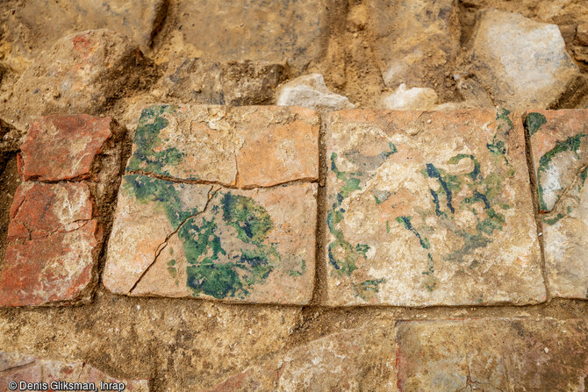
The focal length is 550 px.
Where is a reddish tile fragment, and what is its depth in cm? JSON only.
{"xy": [64, 146], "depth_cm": 33.0}
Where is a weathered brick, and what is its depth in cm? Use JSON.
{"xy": [430, 210], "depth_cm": 30.7}
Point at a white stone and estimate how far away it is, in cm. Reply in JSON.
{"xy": [311, 95], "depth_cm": 35.7}
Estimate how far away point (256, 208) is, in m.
0.31
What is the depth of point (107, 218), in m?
0.32
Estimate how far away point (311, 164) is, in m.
0.32
